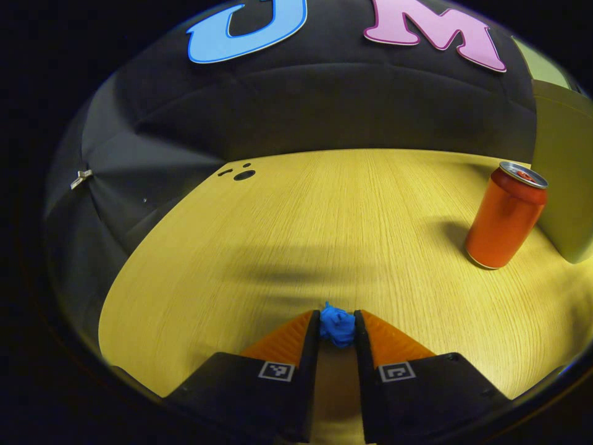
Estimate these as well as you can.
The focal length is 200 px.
- What's the camera's distance to the small blue crumpled paper at (336, 326)? I need it in centimetres. Roughly is fine. Spell it out.
- twelve centimetres
- Has the wooden desktop at (335, 235) got more than 44 centimetres of space between it and the camera? Reply YES or NO.
- NO
- Which is nearer to the camera, would you say: point (408, 213) or point (328, 285)?
- point (328, 285)
